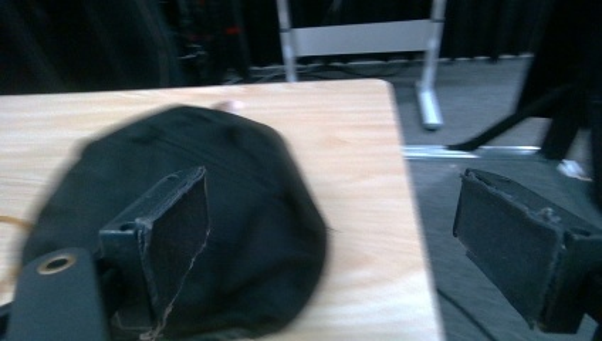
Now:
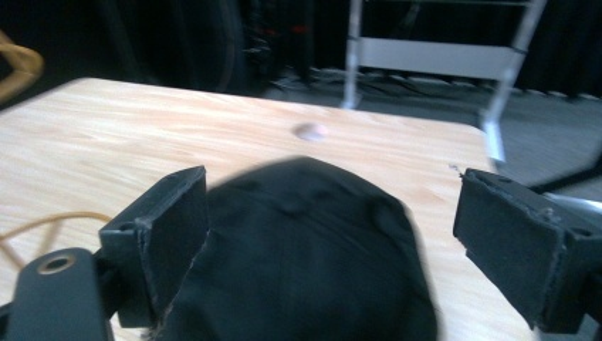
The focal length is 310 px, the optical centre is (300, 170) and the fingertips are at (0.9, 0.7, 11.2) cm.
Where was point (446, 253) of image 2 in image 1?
[347, 185]
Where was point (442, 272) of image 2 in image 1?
[342, 199]
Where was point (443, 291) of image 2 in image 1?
[341, 215]
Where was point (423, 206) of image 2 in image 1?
[330, 150]
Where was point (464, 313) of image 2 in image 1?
[359, 228]
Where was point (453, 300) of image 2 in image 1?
[349, 220]
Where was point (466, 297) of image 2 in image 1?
[362, 215]
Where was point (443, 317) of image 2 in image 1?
[333, 234]
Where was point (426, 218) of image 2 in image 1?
[331, 159]
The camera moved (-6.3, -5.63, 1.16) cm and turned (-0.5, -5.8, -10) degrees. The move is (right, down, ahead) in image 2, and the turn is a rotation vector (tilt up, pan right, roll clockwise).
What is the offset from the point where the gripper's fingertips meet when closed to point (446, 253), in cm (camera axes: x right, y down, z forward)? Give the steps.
In image 1: (347, 185)
Lens distortion: small
With the camera's turn undone = (347, 185) rotated by (0.5, 5.8, 10) degrees = (376, 193)
Disparity in x = 376 - 446 = -70 px
Pixels from centre = 376 - 300 = 76 px
Depth = (focal length · move right - pixels from centre · move ahead) / disparity = (310 · (-6.3) - 76 · 1.16) / (-70) = (-1953 - 88.16) / (-70) = -2041.16 / (-70) = 29.2 cm
Right of the camera = (x - centre x) · depth / focal length = (446 - 300) · 29.2 / 310 = 13.8 cm
Down from the camera = (y - centre y) · depth / focal length = (253 - 170) · 29.2 / 310 = 7.8 cm
From the fingertips = (right, down, depth) - fingertips = (13.8, 7.8, 29.2) - (0.9, 0.7, 11.2) = (12.9, 7.1, 18.0) cm
If I closed now, would that point be between the fingertips? no
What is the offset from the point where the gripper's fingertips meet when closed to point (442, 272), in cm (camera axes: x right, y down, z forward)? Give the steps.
In image 1: (342, 199)
Lens distortion: small
With the camera's turn undone = (342, 199) rotated by (0.5, 5.8, 10) degrees = (369, 207)
Disparity in x = 369 - 442 = -73 px
Pixels from centre = 369 - 300 = 69 px
Depth = (focal length · move right - pixels from centre · move ahead) / disparity = (310 · (-6.3) - 69 · 1.16) / (-73) = (-1953 - 80.04) / (-73) = -2033.04 / (-73) = 27.8 cm
Right of the camera = (x - centre x) · depth / focal length = (442 - 300) · 27.8 / 310 = 12.7 cm
Down from the camera = (y - centre y) · depth / focal length = (272 - 170) · 27.8 / 310 = 9.1 cm
From the fingertips = (right, down, depth) - fingertips = (12.7, 9.1, 27.8) - (0.9, 0.7, 11.2) = (11.8, 8.4, 16.6) cm
If I closed now, would that point be between the fingertips? no
